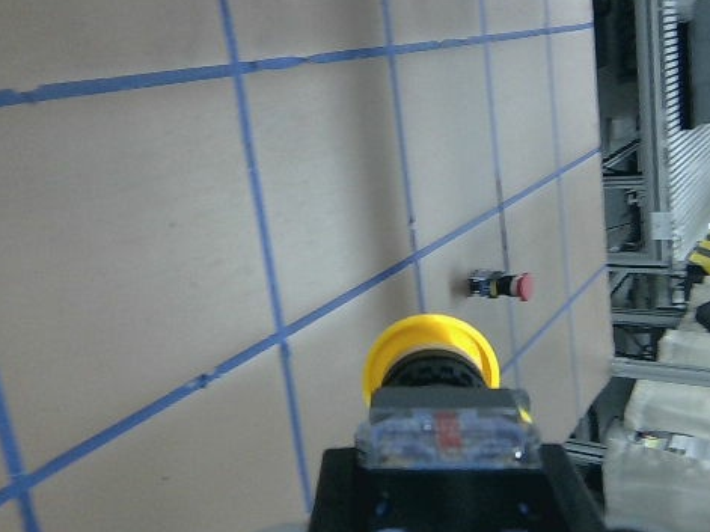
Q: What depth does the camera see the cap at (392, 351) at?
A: 18.8 cm
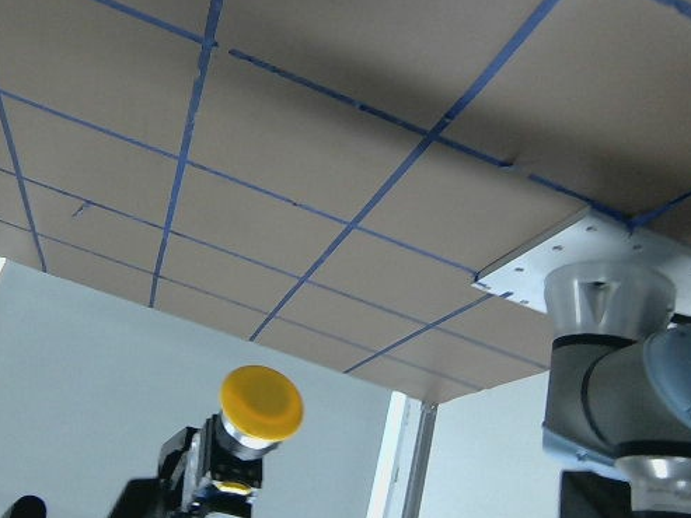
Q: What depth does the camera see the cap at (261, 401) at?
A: 32.5 cm
